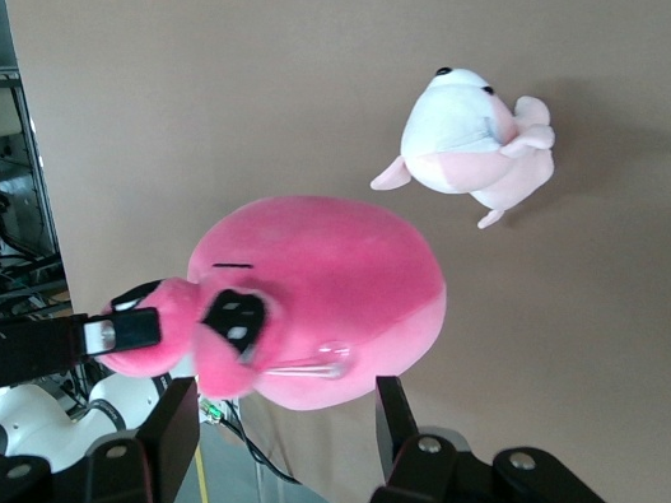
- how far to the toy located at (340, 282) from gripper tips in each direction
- 2.4 cm right, 1.5 cm up and 10.0 cm forward
